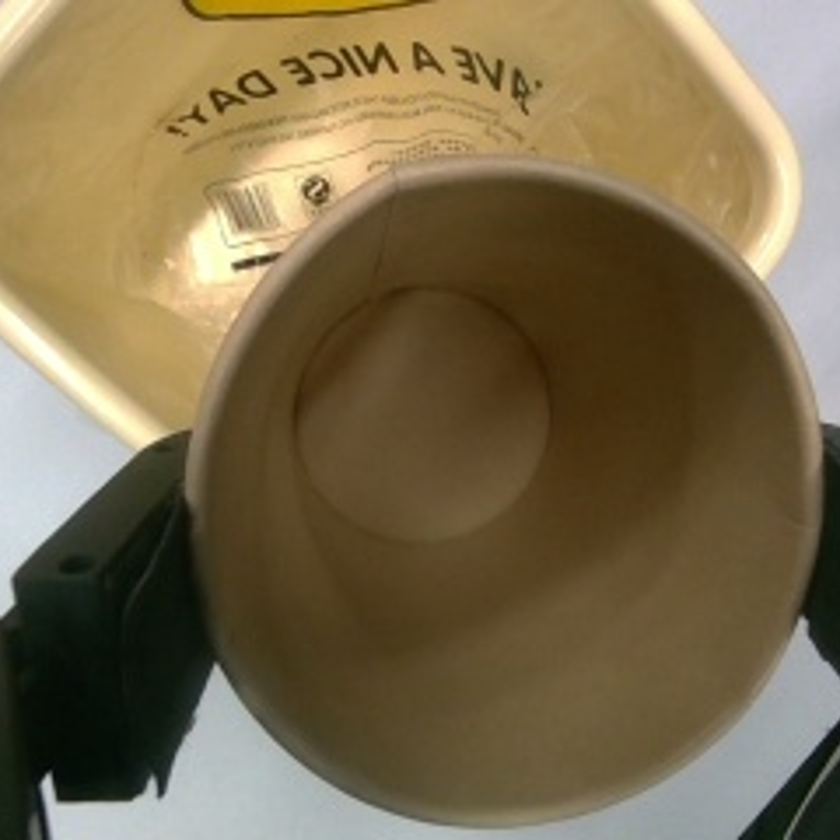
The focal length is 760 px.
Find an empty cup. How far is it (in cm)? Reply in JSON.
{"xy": [502, 474], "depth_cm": 15.6}
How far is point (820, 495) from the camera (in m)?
0.077
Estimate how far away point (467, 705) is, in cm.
9.2
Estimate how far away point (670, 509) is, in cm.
9.9
